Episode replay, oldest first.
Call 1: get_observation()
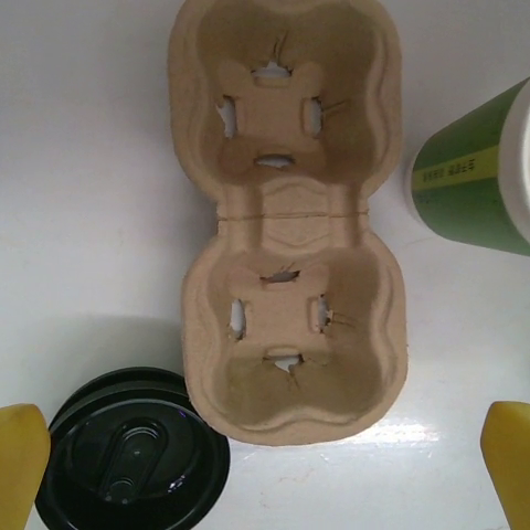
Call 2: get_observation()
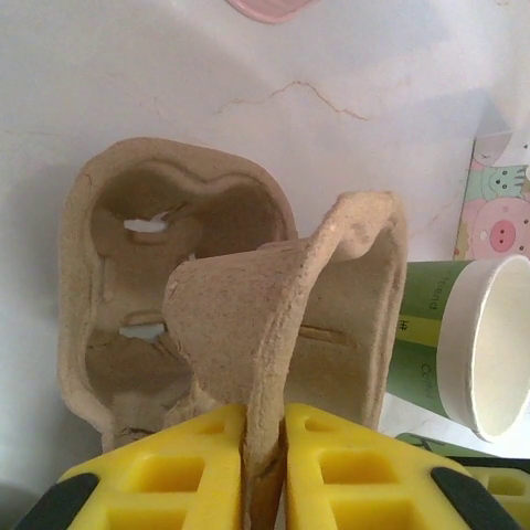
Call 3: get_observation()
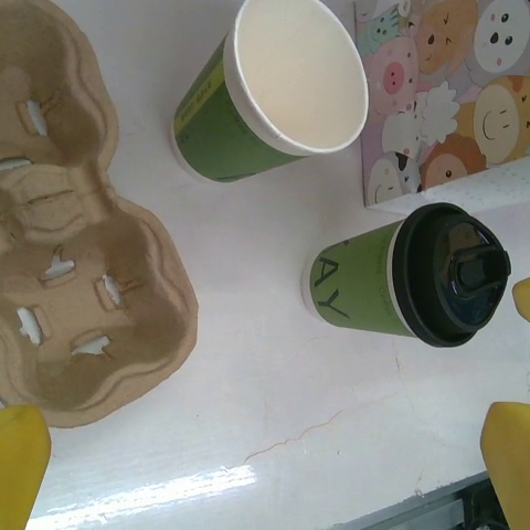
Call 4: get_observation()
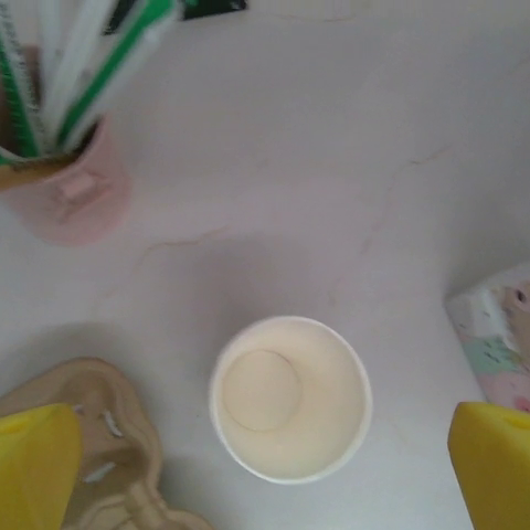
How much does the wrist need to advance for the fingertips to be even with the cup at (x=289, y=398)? About 0.189 metres, forward only.
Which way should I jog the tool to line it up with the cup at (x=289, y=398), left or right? Going by the photo, right.
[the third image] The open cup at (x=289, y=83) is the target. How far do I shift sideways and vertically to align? Translate 0.018 metres right and 0.056 metres up.
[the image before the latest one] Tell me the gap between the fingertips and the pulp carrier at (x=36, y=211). The gap is 0.161 metres.
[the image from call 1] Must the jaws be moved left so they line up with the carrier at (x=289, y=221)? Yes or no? No
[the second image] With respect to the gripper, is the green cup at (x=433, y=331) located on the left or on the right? Right, as far as I can tell.
